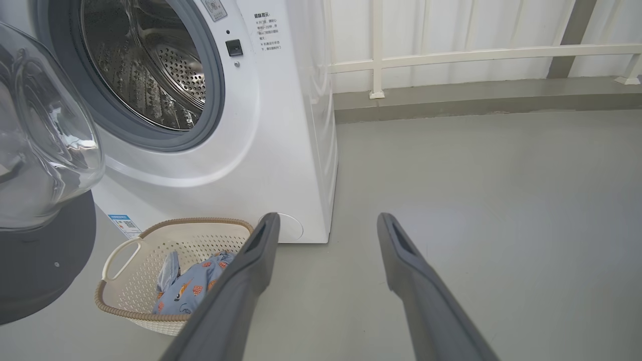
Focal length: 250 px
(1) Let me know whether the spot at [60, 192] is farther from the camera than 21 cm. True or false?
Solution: True
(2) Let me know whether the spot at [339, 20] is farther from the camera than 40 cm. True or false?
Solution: True
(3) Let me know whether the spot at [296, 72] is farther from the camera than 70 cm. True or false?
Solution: False
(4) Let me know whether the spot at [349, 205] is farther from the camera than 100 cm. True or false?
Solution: False
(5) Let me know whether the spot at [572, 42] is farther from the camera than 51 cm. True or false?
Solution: True
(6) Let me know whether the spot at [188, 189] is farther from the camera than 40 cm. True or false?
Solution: True
